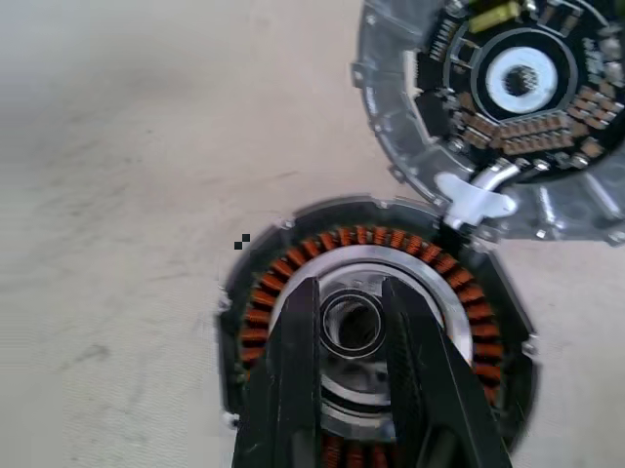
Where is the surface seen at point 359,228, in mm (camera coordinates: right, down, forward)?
(16, -1, 121)

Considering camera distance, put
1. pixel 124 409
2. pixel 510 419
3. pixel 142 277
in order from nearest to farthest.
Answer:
pixel 510 419
pixel 124 409
pixel 142 277

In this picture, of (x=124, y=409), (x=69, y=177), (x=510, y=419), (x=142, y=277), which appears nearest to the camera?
(x=510, y=419)

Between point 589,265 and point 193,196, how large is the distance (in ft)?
0.53

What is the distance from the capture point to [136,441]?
0.12m

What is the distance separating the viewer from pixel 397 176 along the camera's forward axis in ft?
0.42

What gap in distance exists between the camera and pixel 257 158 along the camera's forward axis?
184 millimetres

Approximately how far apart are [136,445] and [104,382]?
25 mm

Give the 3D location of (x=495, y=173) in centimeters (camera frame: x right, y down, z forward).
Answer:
(5.3, -1.7, 11.0)

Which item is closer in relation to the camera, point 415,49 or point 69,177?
point 415,49

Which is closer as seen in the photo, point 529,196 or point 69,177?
point 529,196

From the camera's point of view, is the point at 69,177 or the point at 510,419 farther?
the point at 69,177

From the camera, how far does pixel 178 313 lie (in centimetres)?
14.3

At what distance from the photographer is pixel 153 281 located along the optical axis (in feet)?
0.50

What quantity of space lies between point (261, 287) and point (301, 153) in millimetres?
90

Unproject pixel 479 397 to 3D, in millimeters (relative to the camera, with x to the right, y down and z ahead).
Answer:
(28, 27, 63)

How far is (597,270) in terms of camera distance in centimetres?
14.2

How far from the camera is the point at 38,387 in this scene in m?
0.13

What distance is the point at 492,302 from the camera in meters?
0.10

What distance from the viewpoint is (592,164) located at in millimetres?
93

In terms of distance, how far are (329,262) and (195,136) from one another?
0.12 meters

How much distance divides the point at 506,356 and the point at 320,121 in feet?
0.45

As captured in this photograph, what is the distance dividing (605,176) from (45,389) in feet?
0.59
